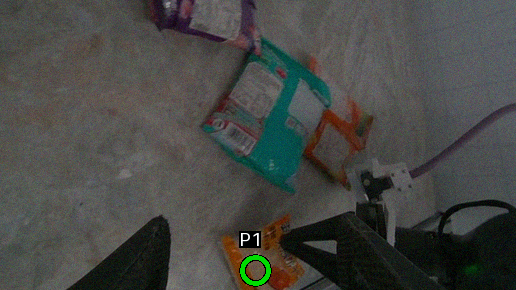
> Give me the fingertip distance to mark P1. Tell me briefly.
From the fingertips, the distance to mark P1 comes to 28.5 cm.
